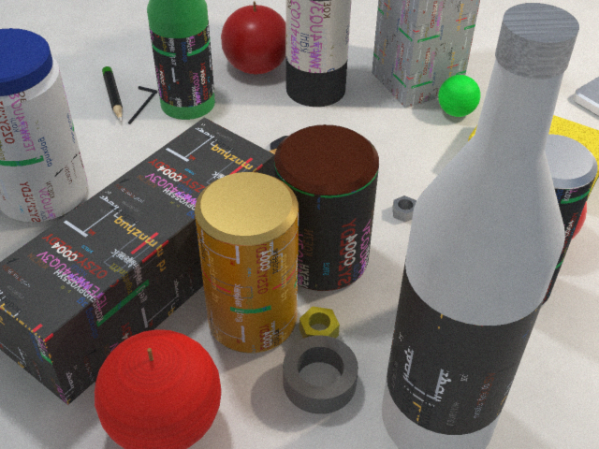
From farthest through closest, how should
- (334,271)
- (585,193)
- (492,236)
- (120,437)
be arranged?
(334,271)
(585,193)
(120,437)
(492,236)

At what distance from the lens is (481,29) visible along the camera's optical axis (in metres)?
0.864

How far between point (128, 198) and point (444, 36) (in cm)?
34.0

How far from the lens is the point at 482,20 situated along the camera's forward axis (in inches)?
34.57

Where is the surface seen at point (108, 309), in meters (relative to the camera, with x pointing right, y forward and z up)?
(-0.126, 0.515, -0.056)

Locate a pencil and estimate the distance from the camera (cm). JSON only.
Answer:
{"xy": [112, 91], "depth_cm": 76.2}

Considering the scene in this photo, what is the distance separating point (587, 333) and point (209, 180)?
11.89 inches

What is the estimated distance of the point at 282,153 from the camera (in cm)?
54.6

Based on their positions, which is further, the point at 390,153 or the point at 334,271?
the point at 390,153

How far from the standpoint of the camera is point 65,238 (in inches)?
21.06

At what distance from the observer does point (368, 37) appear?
85.0 cm

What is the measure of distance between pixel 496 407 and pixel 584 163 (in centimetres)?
16.9

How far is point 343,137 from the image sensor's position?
22.03 inches

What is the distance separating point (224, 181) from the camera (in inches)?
20.01

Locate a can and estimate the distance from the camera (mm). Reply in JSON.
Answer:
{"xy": [249, 260], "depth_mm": 485}

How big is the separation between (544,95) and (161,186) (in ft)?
1.060

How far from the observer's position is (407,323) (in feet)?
1.414

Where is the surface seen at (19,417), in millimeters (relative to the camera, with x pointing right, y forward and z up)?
(-188, 523, -130)

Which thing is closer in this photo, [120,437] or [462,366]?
[462,366]
